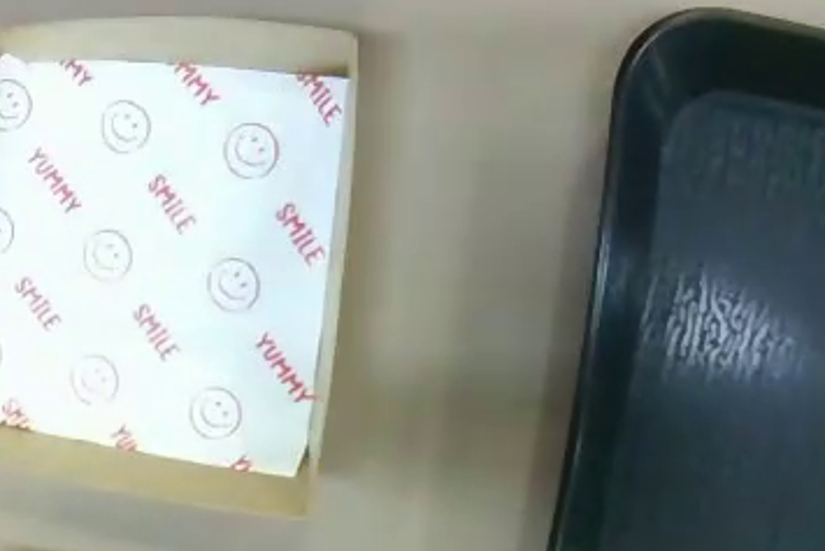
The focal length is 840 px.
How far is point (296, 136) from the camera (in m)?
0.252
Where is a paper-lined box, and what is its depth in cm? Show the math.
Location: (159, 254)
Edges: (128, 489), (162, 18)
Size in pixels = √((162 − 128)² + (489 − 18)²) = 472 px
True size ≈ 15.7 cm
Depth = focal length × true size / size in pixels = 840 × 15.7 / 472 = 27.9 cm
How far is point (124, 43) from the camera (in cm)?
25.4
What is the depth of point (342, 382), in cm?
27.0
